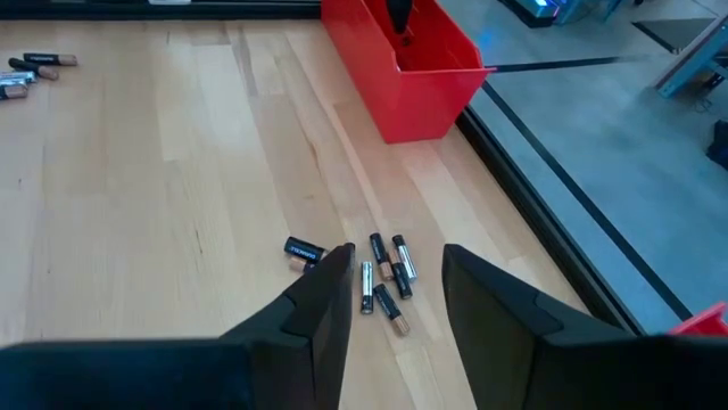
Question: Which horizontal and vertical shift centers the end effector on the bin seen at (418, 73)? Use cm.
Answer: 4.0 cm to the right; 4.9 cm up

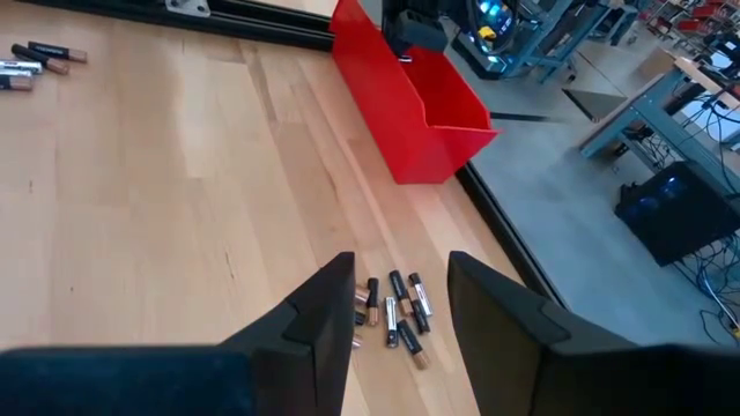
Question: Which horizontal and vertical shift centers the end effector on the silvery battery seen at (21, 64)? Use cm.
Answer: 31.8 cm to the left; 6.1 cm up

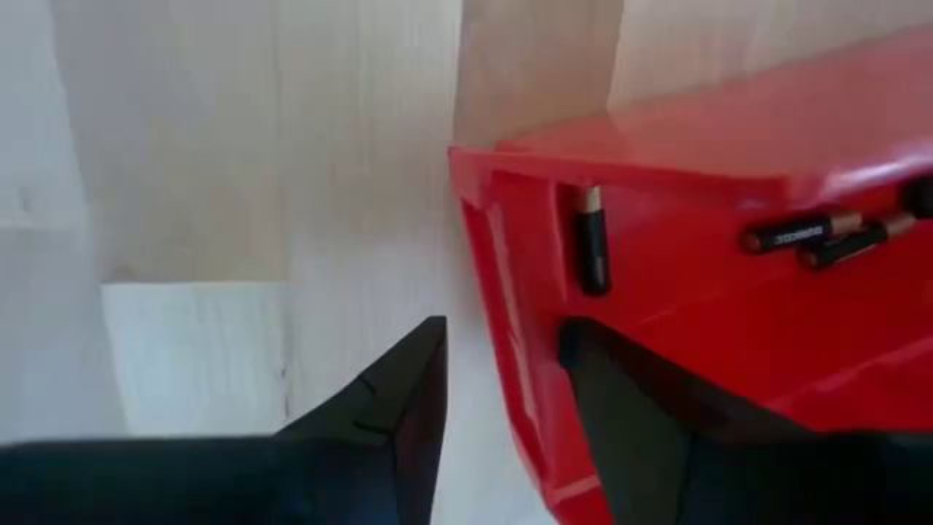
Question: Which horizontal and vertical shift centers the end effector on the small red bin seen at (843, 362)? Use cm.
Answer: 11.2 cm to the right; 2.8 cm down

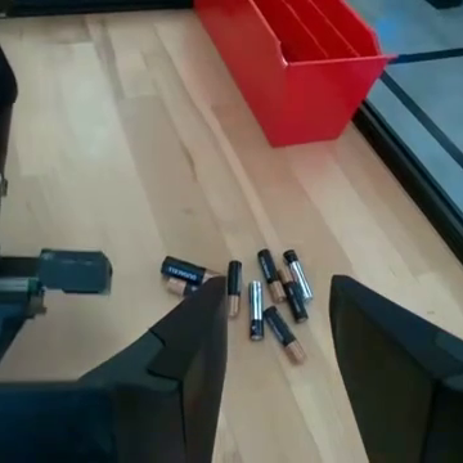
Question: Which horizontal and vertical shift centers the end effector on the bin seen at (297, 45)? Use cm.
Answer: 5.5 cm to the right; 8.7 cm up

